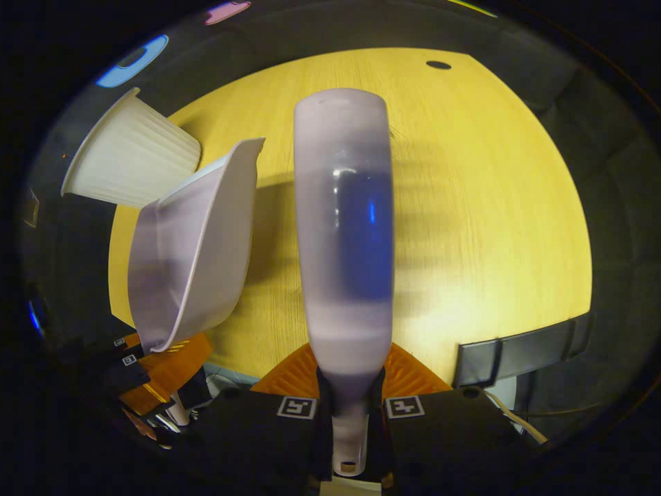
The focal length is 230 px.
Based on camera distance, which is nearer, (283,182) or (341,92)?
(341,92)

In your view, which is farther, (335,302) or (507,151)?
(507,151)

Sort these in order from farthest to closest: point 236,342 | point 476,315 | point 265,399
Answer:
point 236,342 → point 476,315 → point 265,399

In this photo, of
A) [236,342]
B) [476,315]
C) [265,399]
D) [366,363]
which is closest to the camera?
[265,399]

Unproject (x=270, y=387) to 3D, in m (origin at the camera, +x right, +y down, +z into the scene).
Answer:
(-0.028, 0.070, 0.078)

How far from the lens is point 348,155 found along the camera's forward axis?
75 mm

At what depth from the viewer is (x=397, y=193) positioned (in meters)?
0.232

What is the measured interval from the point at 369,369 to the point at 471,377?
0.184 m

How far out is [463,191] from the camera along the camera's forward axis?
211mm

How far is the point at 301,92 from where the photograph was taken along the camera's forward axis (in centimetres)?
31.6

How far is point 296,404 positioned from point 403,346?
176 mm

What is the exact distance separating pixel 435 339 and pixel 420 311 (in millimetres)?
40

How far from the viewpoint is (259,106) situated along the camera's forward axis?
339mm

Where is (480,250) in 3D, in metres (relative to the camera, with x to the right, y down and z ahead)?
(0.160, 0.002, 0.197)

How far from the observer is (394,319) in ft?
0.694

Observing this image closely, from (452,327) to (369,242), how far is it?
0.606 feet

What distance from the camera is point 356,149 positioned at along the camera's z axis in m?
0.075

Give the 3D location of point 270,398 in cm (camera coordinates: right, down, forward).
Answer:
(-2.5, 6.5, 6.4)

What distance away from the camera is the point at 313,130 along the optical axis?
0.251ft

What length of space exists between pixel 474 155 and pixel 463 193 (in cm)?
7.2

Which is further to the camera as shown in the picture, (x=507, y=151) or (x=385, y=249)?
(x=507, y=151)

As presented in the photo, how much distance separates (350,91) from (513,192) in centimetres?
24.6

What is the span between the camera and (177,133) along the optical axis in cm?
26.3
